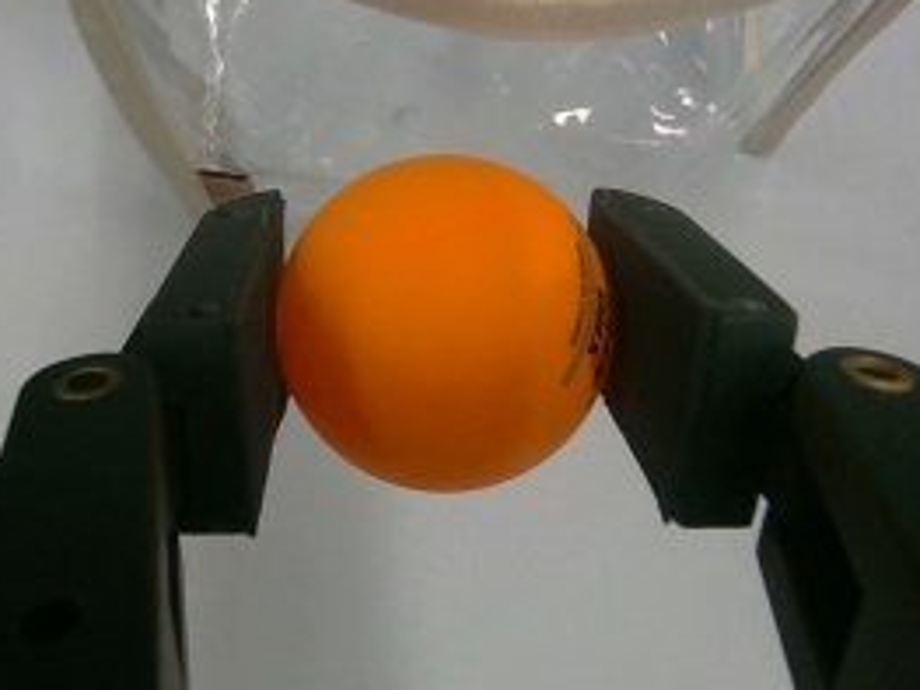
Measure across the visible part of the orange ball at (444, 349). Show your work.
Actual span: about 4.2 cm
Endpoints: (444, 155), (444, 488)
Span in pixels = 488 - 155 = 333 px
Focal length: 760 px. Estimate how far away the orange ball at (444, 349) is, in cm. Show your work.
Distance = focal length * actual span / span in pixels = 760 * 4.2 / 333 = 9.6 cm
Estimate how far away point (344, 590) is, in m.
0.278
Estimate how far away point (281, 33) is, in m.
0.326
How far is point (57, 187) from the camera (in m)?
0.317
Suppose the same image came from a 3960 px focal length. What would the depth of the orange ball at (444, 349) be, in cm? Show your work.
Distance = focal length * actual span / span in pixels = 3960 * 4.2 / 333 = 49.9 cm
